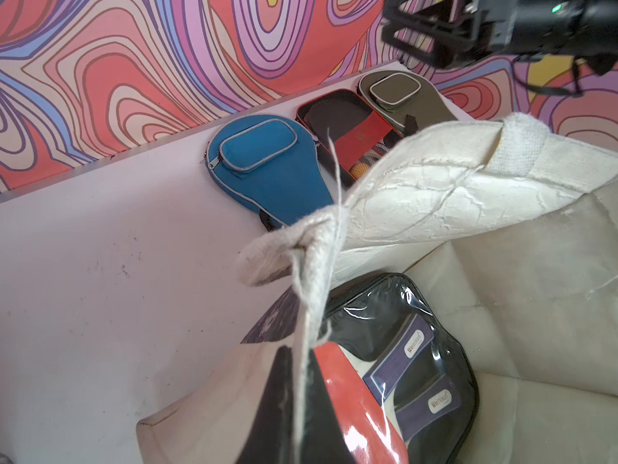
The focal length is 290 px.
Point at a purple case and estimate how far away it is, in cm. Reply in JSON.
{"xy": [413, 338], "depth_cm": 30.4}
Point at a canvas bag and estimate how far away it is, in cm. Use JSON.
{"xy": [527, 226], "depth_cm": 23.8}
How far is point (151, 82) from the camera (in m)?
0.501
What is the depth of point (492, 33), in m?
0.227
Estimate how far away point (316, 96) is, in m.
0.694
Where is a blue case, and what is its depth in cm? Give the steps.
Position in the image: (260, 156)
Edge pixels: (225, 191), (314, 145)
Apparent span = sqrt((314 - 225)**2 + (191 - 145)**2) = 100 px
Physical span ~ 18.7 cm
Depth = focal length * physical span / apparent span = 290 * 18.7 / 100 = 54.2 cm
